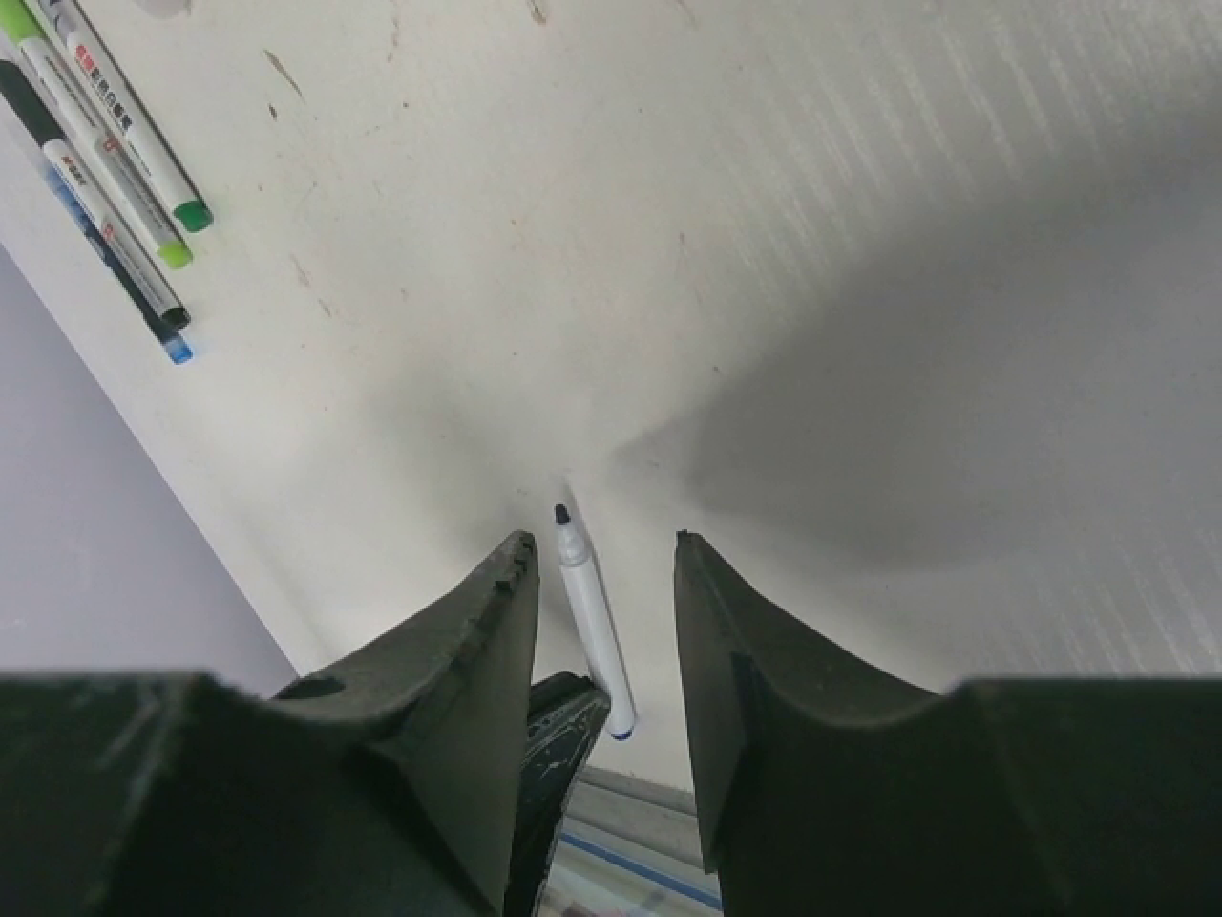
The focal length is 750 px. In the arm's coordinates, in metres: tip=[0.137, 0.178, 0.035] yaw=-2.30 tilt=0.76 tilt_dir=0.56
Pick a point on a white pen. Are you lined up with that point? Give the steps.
White pen: pixel (579, 568)
Where the gripper would land if lowered straight down: (675, 497)
Error right in the image ≈ -0.026 m
Error up in the image ≈ -0.040 m
Image right, in the arm's axes = (cos(yaw), sin(yaw)) = (cos(-2.30), sin(-2.30)) = (-0.666, -0.746)
Image up, in the arm's axes = (-sin(yaw), cos(yaw)) = (0.746, -0.666)
Move = error right × image right + error up × image up = -0.026 × (-0.666, -0.746) + (-0.040) × (0.746, -0.666) = (-0.013, 0.046) m
Target = tip + move = (0.137, 0.178) + (-0.013, 0.046) = (0.124, 0.224) m
Distance to move = √((-0.013)² + 0.046²) = 0.048 m
Lined up (within 0.02 m)? 0.048 ≥ 0.02, so no
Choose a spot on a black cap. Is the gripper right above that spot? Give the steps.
Black cap: pixel (48, 132)
Where the gripper would land if lowered straight down: (675, 497)
Error right in the image ≈ -0.366 m
Error up in the image ≈ 0.009 m
Image right, in the arm's axes = (cos(yaw), sin(yaw)) = (cos(-2.30), sin(-2.30)) = (-0.666, -0.746)
Image up, in the arm's axes = (-sin(yaw), cos(yaw)) = (0.746, -0.666)
Move = error right × image right + error up × image up = -0.366 × (-0.666, -0.746) + 0.009 × (0.746, -0.666) = (0.250, 0.267) m
Target = tip + move = (0.137, 0.178) + (0.250, 0.267) = (0.387, 0.445) m
Distance to move = √(0.250² + 0.267²) = 0.366 m
Lined up (within 0.02 m)? 0.366 ≥ 0.02, so no
